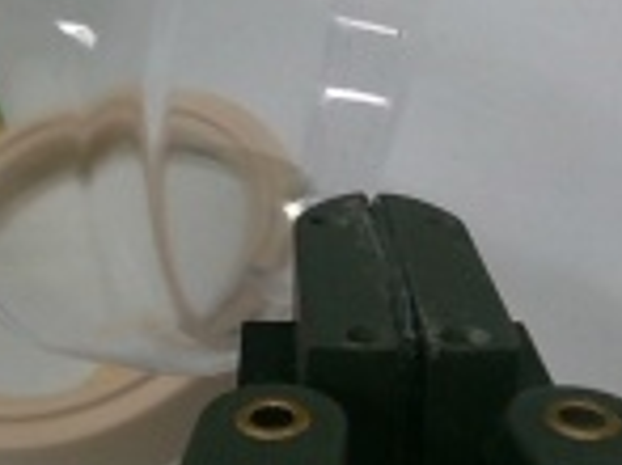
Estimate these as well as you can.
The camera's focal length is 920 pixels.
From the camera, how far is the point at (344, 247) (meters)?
About 0.104 m.
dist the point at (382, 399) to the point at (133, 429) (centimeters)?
About 6.6 cm.
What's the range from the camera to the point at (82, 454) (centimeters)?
About 14.1 cm.
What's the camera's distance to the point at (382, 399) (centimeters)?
About 8.1 cm.
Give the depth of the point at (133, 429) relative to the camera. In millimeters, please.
About 136 mm.
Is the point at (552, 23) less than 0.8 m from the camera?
Yes.
